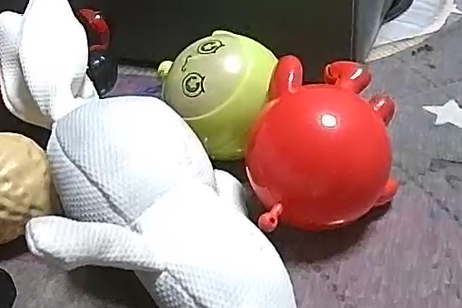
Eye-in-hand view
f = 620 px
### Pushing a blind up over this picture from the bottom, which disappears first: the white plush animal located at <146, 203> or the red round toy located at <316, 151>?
the white plush animal

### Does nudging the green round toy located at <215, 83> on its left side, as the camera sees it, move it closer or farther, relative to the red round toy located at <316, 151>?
closer

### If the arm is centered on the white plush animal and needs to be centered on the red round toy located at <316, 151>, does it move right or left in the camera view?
right

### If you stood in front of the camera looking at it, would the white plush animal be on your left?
no

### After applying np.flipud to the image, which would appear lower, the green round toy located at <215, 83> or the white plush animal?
the green round toy

